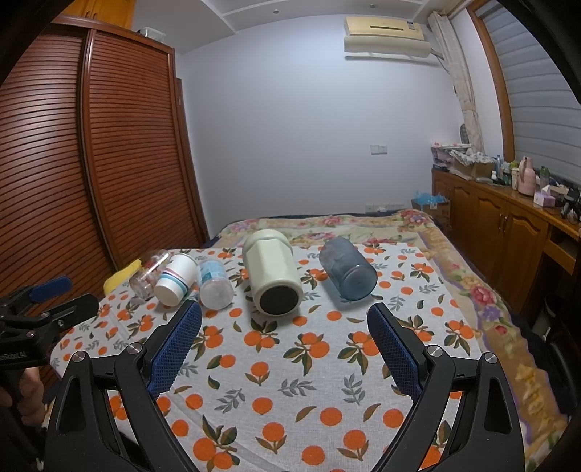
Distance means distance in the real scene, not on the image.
Operator: Measure the spot at (111, 293) to the spot at (411, 237), straight line.
Robot: 1.254 metres
Operator: The spot at (217, 322) is it farther from camera than the spot at (411, 237)? Write 1 for yes and 0 for no.
Robot: 0
Operator: What's the 3D distance the spot at (470, 216) to the spot at (217, 322)?
Robot: 1.790 metres
Operator: Find the distance between the spot at (470, 216) and the camera.
Robot: 1.240 metres
Operator: is the spot at (111, 293) behind the spot at (382, 191) depth-wise
Write 1 for yes and 0 for no.
Robot: 0
